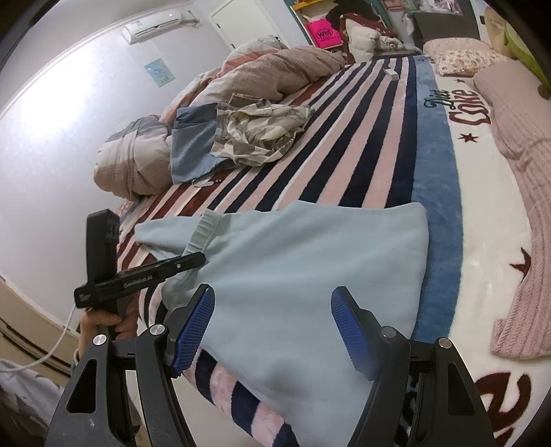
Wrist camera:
distance camera to the pants at (310,261) - 213 mm.
direct distance the spot at pixel (165,115)–the pants at (310,261) - 879 mm.
shallower of the spot at pixel (364,244) and the spot at pixel (231,58) - The spot at pixel (364,244).
distance the spot at pixel (364,244) to the spot at pixel (211,335) - 185 mm.
depth difference (the spot at pixel (197,276) farther than the spot at pixel (211,335)) - 66 mm.
